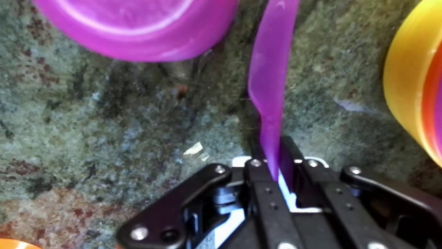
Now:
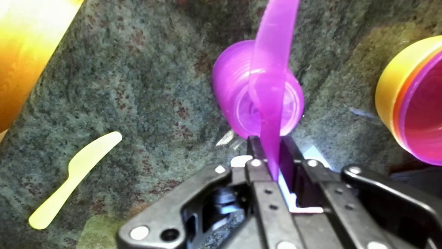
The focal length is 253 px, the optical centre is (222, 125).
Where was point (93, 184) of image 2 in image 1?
out of view
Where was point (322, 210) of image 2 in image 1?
on the gripper
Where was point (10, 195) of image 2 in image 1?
out of view
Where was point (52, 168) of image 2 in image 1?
out of view
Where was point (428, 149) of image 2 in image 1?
out of view
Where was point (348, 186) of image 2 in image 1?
on the gripper
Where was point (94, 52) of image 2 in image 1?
out of view
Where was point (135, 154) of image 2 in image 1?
out of view
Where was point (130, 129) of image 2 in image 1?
out of view
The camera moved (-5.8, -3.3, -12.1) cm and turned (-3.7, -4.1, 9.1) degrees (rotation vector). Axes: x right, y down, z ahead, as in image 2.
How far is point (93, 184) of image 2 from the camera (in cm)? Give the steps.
In image 1: out of view, so can't triangulate
Depth by eye ≈ 29.9 cm
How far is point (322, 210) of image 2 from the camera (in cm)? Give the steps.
In image 1: it moves with the camera, so can't triangulate
Depth by eye ≈ 9.8 cm
